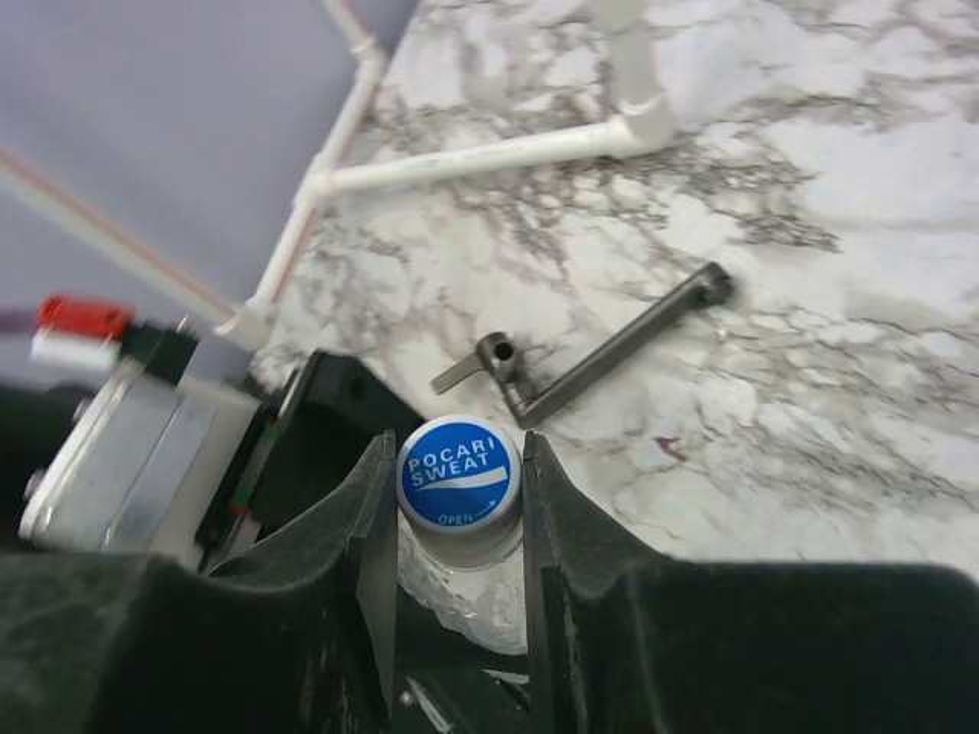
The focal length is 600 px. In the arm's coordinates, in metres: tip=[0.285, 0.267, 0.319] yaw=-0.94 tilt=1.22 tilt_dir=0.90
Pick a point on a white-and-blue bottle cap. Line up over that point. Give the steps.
White-and-blue bottle cap: at (455, 473)
Going straight down, the gripper lands at: (765, 496)
Gap right in the picture ≈ 0.009 m (as if seen from straight overhead; perspective puts the point's pixel left of the landing spot)
Gap up in the picture ≈ -0.008 m (as if seen from straight overhead; perspective puts the point's pixel above the landing spot)
Picture right, in the arm's axes = (cos(yaw), sin(yaw)) = (cos(-0.94), sin(-0.94)) = (0.590, -0.808)
Picture up, in the arm's axes = (-sin(yaw), cos(yaw)) = (0.808, 0.590)
Move = gap right × picture right + gap up × picture up = 0.009 × (0.590, -0.808) + (-0.008) × (0.808, 0.590) = (-0.001, -0.012) m
Target = tip + move = (0.285, 0.267) + (-0.001, -0.012) = (0.284, 0.255) m
Length of the move = √((-0.001)² + (-0.012)²) = 0.012 m
Lined up before the move (within 0.02 m)? 0.012 < 0.02, so yes
